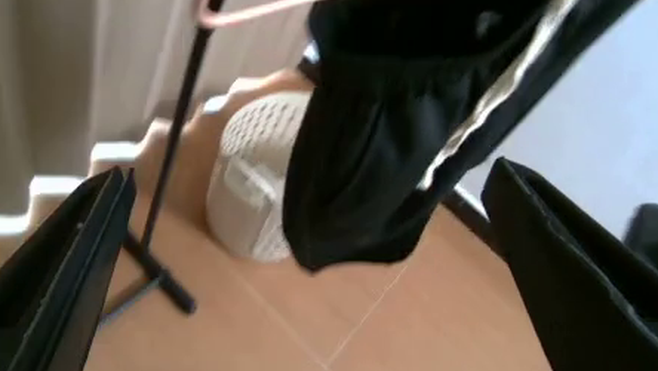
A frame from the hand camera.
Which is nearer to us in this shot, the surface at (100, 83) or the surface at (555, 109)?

the surface at (100, 83)

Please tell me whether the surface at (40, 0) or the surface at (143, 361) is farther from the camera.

the surface at (143, 361)

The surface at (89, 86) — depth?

0.997 m

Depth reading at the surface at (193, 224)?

1.361 m

